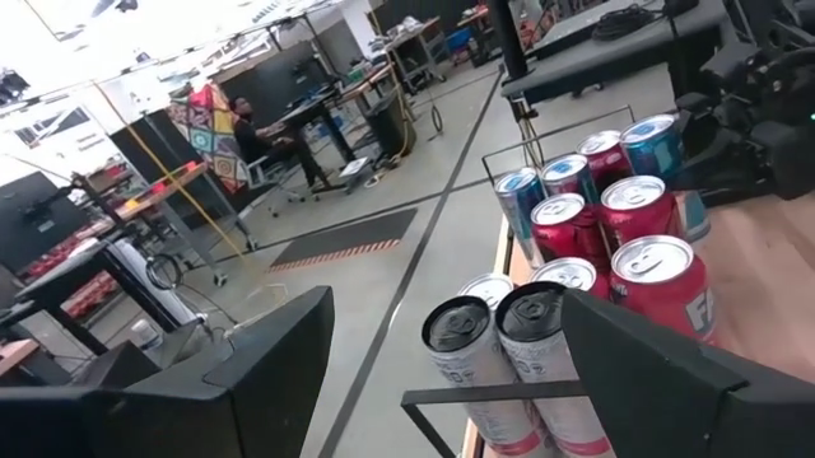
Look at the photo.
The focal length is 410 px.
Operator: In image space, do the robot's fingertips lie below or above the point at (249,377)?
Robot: Above.
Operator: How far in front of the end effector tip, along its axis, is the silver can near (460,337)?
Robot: 150mm.
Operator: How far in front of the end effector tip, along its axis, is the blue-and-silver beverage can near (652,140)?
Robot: 316mm.
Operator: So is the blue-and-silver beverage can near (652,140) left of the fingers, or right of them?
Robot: Right.
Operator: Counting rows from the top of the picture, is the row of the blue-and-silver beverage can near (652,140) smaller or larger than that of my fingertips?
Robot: Smaller.
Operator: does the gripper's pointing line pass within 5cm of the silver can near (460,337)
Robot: No.
